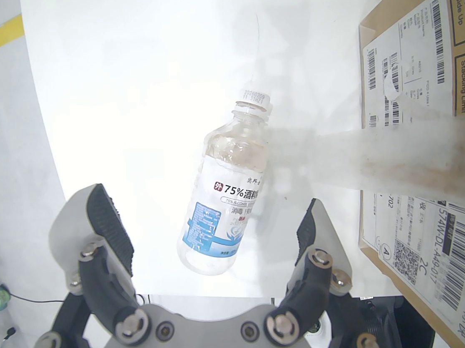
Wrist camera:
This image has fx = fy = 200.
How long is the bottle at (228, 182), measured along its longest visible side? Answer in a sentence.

That's around 173 millimeters.

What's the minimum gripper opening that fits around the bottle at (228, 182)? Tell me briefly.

Looks like 57 millimeters.

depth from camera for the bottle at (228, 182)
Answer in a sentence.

The bottle at (228, 182) sits about 170 millimeters away.

